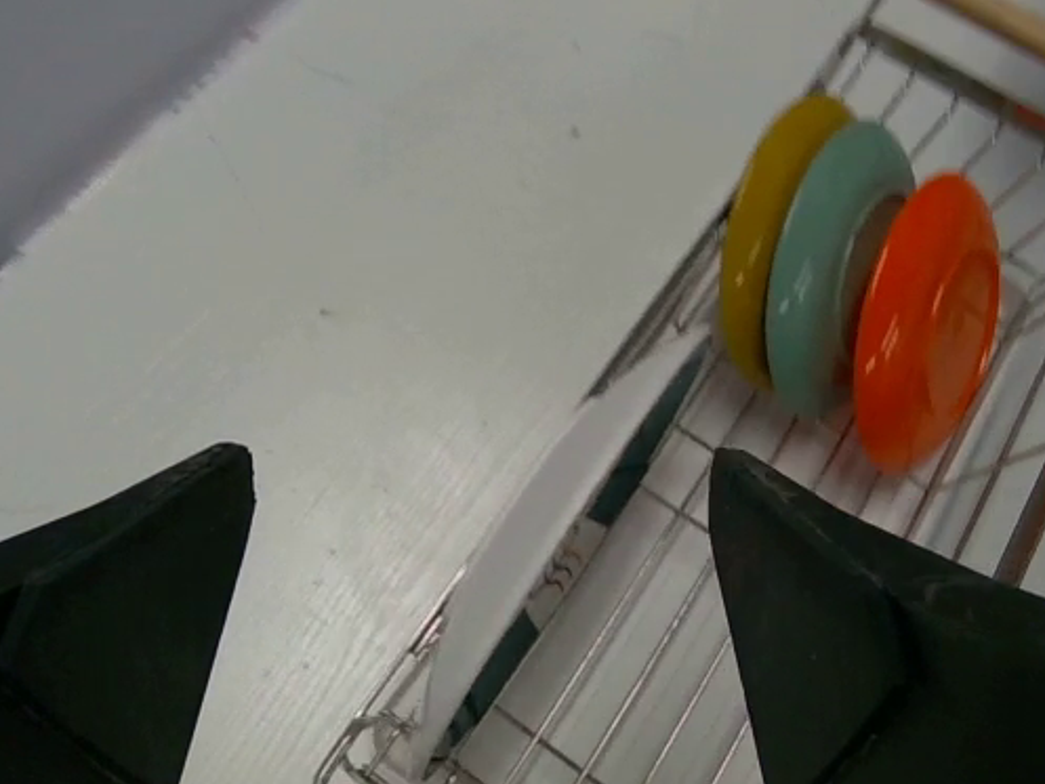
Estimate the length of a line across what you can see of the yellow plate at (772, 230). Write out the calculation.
Real size ≈ 12.8 cm
Edges: (731, 358), (812, 93)
Apparent size = √((812 − 731)² + (358 − 93)²) = 277 px
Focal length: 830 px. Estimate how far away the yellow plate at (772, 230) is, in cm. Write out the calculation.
Distance = focal length × real size ÷ apparent size = 830 × 12.8 ÷ 277 = 38.4 cm
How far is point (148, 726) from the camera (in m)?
0.108
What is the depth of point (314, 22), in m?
0.572
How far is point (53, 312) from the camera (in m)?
0.480
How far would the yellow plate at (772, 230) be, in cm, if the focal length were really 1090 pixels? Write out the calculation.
Distance = focal length × real size ÷ apparent size = 1090 × 12.8 ÷ 277 = 50.4 cm
